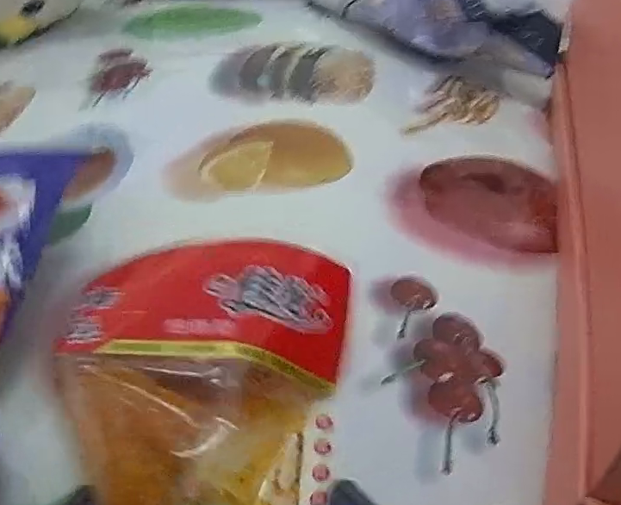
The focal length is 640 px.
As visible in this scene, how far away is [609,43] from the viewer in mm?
228

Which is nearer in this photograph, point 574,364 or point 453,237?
point 574,364

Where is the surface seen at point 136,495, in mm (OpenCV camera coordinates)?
(-40, 56, 137)

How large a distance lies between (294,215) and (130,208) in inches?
2.90

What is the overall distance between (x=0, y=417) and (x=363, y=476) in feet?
0.39

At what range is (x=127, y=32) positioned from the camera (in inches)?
18.11

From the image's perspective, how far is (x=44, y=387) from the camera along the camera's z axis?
0.644ft

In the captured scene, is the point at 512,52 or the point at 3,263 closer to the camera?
the point at 3,263

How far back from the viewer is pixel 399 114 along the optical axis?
36.6 centimetres

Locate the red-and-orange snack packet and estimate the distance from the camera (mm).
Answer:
[211, 416], 153 mm

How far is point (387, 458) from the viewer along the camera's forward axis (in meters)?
0.18

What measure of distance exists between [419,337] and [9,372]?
0.477ft

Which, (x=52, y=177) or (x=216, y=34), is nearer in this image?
(x=52, y=177)

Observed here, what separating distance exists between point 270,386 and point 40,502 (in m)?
0.08

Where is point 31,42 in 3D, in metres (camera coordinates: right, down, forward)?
(-0.214, -0.175, 0.458)

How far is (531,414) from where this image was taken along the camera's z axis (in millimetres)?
201

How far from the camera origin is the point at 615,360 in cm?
15.0

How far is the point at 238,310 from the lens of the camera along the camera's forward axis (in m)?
0.18
